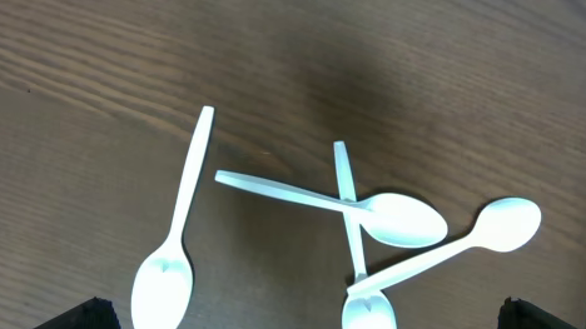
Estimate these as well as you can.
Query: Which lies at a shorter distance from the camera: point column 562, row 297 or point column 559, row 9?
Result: point column 562, row 297
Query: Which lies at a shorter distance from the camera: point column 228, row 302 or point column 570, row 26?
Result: point column 228, row 302
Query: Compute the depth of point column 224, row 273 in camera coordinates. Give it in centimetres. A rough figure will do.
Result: roughly 28 centimeters
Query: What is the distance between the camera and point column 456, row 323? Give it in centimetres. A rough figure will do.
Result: roughly 28 centimeters
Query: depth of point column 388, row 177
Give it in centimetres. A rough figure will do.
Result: roughly 31 centimeters
